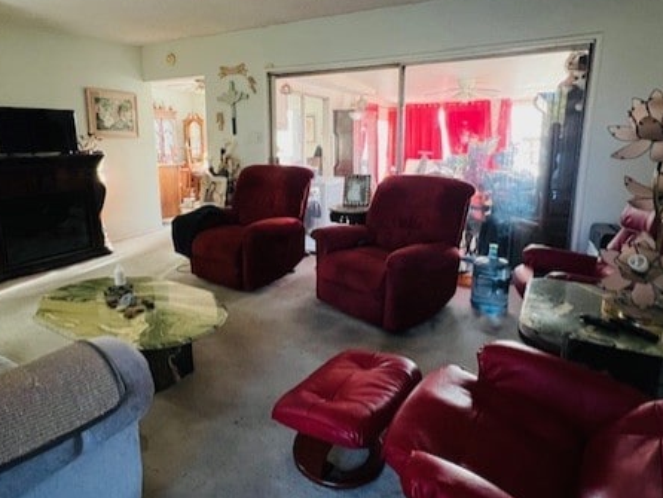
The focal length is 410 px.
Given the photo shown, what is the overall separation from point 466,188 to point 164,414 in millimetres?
2298

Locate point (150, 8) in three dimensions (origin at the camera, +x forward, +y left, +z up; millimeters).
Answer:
(3356, 1595, 2127)

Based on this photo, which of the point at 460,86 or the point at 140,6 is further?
the point at 460,86

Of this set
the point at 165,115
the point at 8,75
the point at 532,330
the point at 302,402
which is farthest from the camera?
the point at 165,115

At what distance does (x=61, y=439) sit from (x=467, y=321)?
2.55 metres

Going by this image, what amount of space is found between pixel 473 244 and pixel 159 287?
292 centimetres

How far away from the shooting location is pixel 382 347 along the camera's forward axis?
256cm

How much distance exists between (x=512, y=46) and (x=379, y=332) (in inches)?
97.5

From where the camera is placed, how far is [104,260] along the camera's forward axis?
13.8ft

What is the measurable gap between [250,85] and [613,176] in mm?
3486

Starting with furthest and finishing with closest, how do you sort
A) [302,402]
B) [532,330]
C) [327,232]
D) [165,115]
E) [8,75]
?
1. [165,115]
2. [8,75]
3. [327,232]
4. [532,330]
5. [302,402]

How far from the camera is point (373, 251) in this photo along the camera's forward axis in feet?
9.84

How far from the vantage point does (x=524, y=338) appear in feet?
8.49

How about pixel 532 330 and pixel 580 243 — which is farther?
pixel 580 243

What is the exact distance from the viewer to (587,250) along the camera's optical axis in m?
3.27

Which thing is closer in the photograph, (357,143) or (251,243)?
(251,243)

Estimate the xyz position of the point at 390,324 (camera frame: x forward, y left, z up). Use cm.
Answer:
(265, -36, -46)

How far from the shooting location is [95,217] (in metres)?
4.25

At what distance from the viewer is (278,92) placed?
14.5ft

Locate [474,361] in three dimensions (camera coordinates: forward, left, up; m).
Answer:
(2.43, -0.80, -0.63)

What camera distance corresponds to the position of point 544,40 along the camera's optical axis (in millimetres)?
3108

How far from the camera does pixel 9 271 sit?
3577 mm

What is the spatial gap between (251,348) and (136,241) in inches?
127
